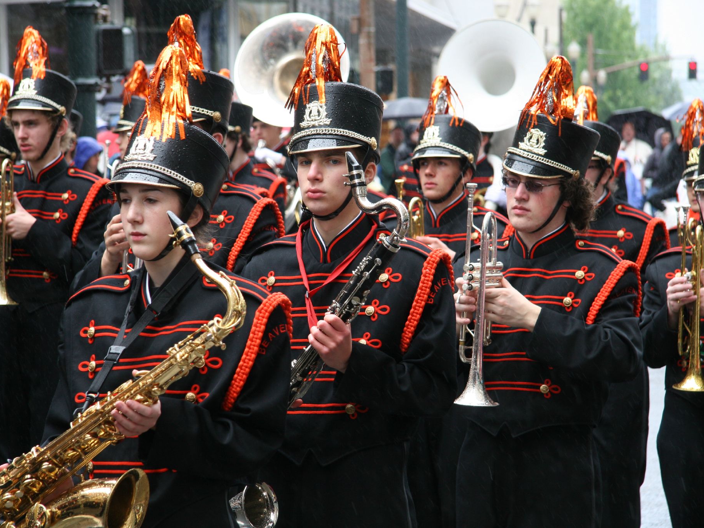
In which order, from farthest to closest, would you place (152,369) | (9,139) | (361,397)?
(9,139), (361,397), (152,369)

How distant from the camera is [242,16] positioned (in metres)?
47.8

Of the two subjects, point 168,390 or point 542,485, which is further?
point 542,485

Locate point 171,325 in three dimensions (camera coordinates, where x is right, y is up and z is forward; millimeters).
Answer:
(-606, -208, 6816)

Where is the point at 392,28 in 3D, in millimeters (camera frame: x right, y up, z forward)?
(1324, 7631, 65885)

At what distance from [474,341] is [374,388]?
1.48 m

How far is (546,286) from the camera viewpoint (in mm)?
9491

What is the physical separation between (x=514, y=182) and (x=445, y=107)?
542 centimetres

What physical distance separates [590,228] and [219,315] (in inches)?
292

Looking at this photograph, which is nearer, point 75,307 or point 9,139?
point 75,307

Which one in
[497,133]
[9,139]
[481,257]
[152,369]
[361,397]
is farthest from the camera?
[497,133]

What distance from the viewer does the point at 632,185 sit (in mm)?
33250

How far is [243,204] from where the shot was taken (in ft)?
38.6

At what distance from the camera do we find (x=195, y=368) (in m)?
6.68

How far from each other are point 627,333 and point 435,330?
4.55 ft

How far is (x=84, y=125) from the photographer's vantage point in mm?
20966

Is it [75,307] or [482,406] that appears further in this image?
[482,406]

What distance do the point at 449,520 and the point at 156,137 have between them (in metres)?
4.57

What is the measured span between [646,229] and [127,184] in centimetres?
731

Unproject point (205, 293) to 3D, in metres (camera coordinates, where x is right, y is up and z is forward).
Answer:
(-0.50, -0.10, 6.91)

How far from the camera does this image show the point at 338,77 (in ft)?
28.9

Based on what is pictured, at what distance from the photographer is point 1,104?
49.1ft

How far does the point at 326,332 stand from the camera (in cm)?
728
